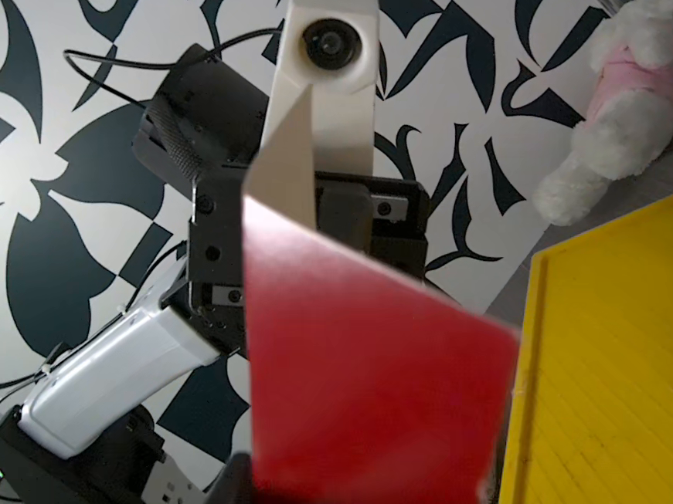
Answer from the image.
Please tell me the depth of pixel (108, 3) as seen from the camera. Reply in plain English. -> Pixel (108, 3) sits 65.8 centimetres from the camera.
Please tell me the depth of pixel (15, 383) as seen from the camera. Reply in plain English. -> Pixel (15, 383) sits 82.8 centimetres from the camera.
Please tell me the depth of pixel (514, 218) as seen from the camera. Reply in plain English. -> Pixel (514, 218) sits 80.3 centimetres from the camera.
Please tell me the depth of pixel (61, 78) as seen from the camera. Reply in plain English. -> Pixel (61, 78) sits 68.4 centimetres from the camera.
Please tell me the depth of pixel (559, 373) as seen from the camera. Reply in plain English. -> Pixel (559, 373) sits 28.8 centimetres from the camera.
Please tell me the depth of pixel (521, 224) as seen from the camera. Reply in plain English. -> Pixel (521, 224) sits 80.6 centimetres from the camera.
